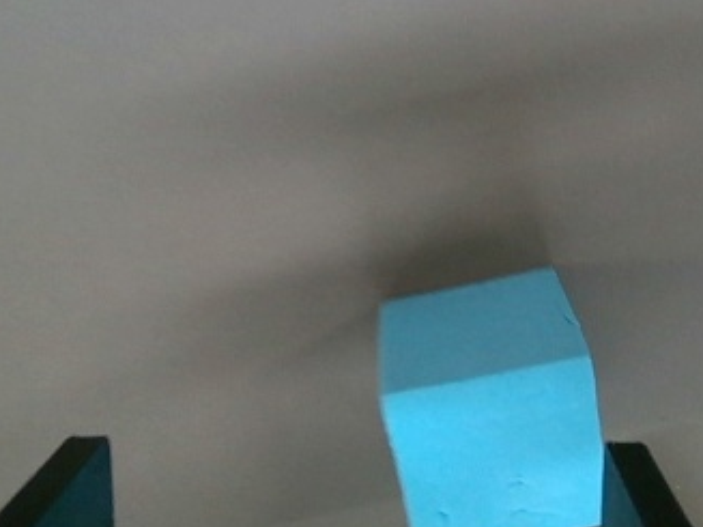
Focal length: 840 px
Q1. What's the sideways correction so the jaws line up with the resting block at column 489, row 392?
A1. 3.2 cm right

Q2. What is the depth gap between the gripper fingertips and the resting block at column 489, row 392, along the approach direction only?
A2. 7.3 cm

